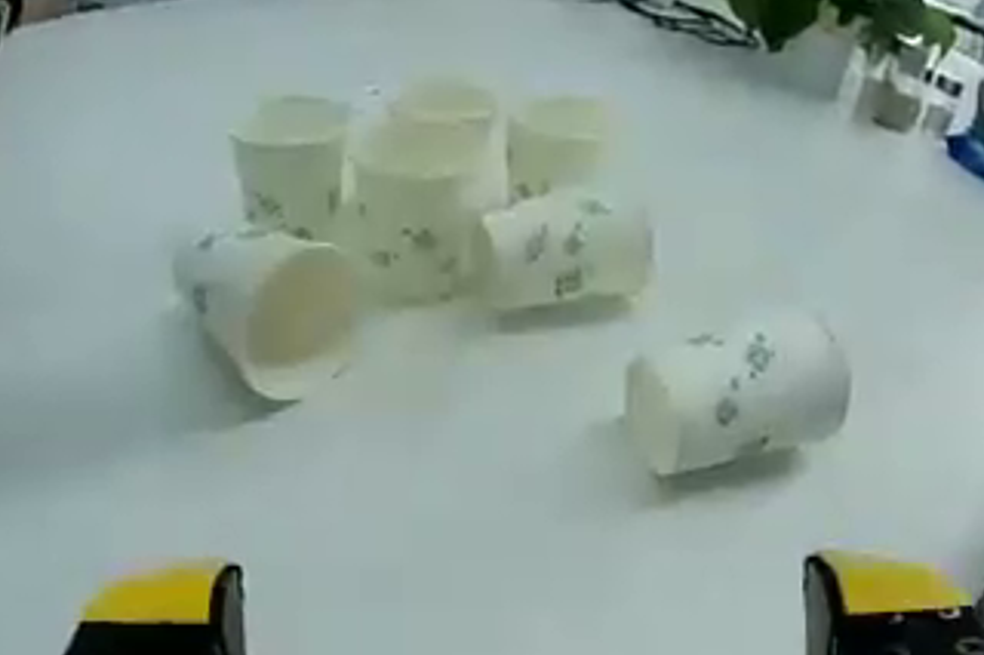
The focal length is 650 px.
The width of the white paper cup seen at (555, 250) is 5.5 cm.
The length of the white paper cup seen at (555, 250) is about 9.2 cm.
